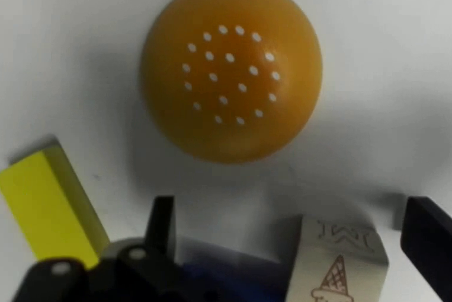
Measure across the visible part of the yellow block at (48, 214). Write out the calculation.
Physical span ≈ 3.1 cm
Endpoints: (21, 229), (86, 196)
Span in pixels = √((86 - 21)² + (229 - 196)²) = 73 px
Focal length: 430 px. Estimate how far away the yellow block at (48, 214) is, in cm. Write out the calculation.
Distance from the camera = focal length · physical span / span in pixels = 430 · 3.1 / 73 = 18.3 cm
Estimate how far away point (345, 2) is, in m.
0.154
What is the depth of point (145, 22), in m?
0.173
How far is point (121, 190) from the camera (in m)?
0.192
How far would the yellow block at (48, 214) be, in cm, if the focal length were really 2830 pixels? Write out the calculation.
Distance from the camera = focal length · physical span / span in pixels = 2830 · 3.1 / 73 = 120.2 cm
